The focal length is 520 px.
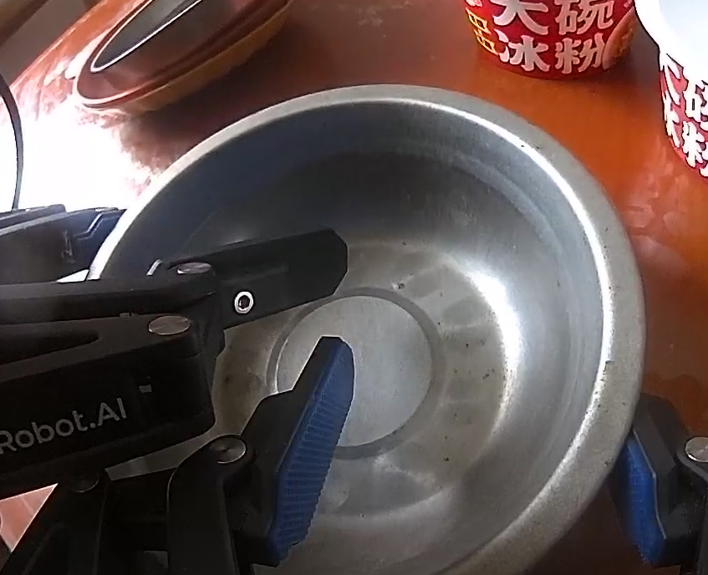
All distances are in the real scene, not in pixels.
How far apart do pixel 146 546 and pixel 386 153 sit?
4.81 inches

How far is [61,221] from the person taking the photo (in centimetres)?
14.3

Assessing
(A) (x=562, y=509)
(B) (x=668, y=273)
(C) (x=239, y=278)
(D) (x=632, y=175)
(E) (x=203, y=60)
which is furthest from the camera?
(E) (x=203, y=60)

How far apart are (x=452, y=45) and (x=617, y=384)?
0.633ft

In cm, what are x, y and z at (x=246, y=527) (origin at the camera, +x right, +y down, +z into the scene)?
(-1.8, 3.8, 7.4)

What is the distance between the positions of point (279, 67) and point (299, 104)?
118mm

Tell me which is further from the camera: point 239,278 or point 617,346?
point 239,278

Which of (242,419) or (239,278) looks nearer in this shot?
(239,278)

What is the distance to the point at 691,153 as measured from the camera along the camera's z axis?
14.2cm

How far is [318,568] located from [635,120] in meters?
0.19

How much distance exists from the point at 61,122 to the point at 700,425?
1.246ft

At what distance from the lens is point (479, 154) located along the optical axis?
13.1 cm

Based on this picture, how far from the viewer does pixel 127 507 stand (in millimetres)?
81

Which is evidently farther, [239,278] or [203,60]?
[203,60]

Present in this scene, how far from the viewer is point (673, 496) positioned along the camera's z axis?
0.07 m

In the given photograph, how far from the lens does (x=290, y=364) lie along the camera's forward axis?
0.16 meters

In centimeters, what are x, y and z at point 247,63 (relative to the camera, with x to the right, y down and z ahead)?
(-6.4, -11.9, 26.3)

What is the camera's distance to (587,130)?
174 mm

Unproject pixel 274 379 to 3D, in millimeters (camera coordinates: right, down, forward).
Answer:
(-25, 28, 157)

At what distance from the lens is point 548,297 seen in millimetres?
123

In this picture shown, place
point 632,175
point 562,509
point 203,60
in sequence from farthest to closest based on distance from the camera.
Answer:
point 203,60, point 632,175, point 562,509

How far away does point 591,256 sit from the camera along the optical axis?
0.10 meters
